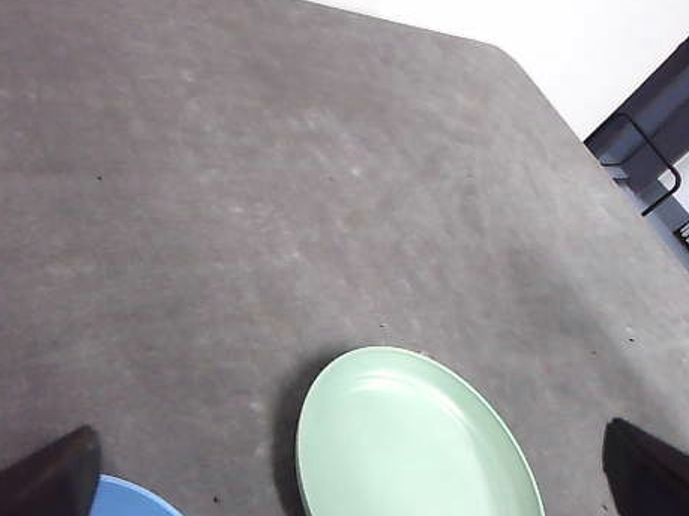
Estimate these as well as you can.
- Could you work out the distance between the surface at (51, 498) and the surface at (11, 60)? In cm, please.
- 49.5cm or so.
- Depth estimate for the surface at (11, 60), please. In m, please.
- Looks like 0.517m.
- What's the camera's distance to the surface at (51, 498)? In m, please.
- Around 0.105m.
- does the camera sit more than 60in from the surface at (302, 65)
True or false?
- False
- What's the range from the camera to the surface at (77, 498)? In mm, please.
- Approximately 113mm.
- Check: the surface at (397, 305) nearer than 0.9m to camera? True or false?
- True
